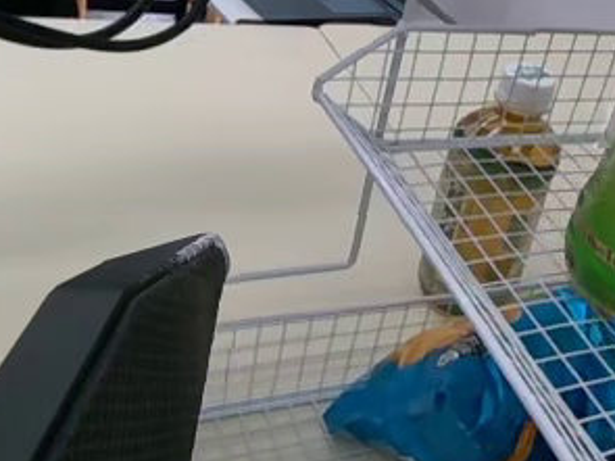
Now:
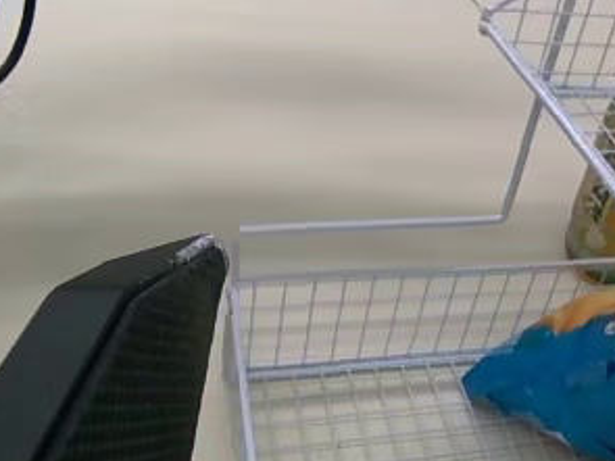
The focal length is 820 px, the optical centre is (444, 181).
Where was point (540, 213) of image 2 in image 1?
[391, 254]
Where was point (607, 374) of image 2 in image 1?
[437, 403]
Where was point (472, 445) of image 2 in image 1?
out of view
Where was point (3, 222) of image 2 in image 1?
out of view
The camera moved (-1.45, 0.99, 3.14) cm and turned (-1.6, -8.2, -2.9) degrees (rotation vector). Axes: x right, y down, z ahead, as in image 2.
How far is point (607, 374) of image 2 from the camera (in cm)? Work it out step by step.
Match in image 1: (437, 403)
Lens distortion: small
With the camera's turn undone = (437, 403) rotated by (1.6, 8.2, 2.9) degrees = (544, 383)
Disparity in x = 544 - 607 = -63 px
Pixels from centre = 544 - 444 = 100 px
Depth = (focal length * move right - pixels from centre * move ahead) / disparity = (820 * (-1.45) - 100 * 3.14) / (-63) = (-1189 - 314) / (-63) = -1503 / (-63) = 23.9 cm
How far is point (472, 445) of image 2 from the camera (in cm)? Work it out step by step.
Match in image 1: out of view, so can't triangulate
Depth: about 33.8 cm
